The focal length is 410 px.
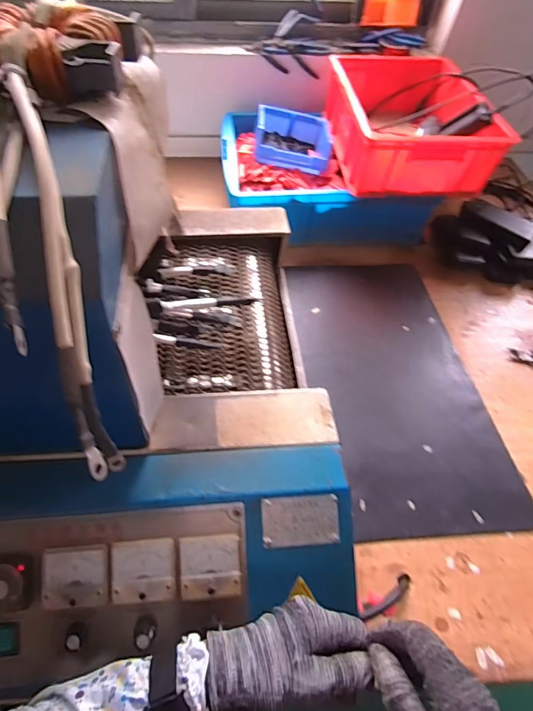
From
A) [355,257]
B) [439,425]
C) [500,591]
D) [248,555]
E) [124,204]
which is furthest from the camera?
[355,257]

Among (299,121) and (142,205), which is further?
(299,121)

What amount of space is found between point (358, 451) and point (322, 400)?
10.00 inches

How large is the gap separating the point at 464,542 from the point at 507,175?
953 mm

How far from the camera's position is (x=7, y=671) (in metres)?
0.438

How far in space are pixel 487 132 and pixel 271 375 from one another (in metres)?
0.690

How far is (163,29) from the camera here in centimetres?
91.0

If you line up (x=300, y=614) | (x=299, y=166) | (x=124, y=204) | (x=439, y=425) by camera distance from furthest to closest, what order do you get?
(x=299, y=166) > (x=439, y=425) > (x=300, y=614) > (x=124, y=204)

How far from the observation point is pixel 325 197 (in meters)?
0.891

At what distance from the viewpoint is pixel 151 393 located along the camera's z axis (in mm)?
471

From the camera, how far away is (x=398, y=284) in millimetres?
951

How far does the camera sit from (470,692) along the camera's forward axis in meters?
0.326

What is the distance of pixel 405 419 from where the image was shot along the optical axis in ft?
2.633

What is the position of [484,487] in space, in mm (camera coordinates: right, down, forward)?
(345, 203, 733)

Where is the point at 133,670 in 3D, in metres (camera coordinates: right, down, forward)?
(-0.107, 0.245, 0.353)

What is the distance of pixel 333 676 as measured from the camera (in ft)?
1.170

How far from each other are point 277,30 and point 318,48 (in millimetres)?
111

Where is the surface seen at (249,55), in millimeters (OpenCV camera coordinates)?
(-42, -756, 935)

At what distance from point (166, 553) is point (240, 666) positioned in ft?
0.435

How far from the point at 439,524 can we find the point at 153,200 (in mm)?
637

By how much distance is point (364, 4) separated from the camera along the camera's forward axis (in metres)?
0.948

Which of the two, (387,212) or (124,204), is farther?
(387,212)

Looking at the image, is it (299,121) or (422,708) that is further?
(299,121)
